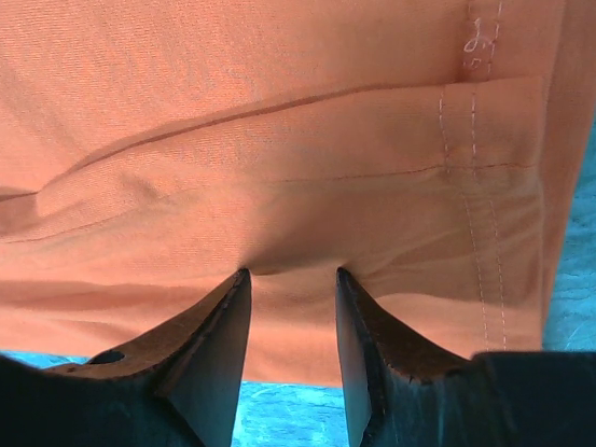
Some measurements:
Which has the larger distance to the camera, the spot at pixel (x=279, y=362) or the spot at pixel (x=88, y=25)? the spot at pixel (x=279, y=362)
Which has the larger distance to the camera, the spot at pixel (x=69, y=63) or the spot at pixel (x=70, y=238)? the spot at pixel (x=70, y=238)
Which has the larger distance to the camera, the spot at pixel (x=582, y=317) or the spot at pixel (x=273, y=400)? the spot at pixel (x=273, y=400)
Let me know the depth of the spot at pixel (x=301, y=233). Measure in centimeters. 13.8 cm
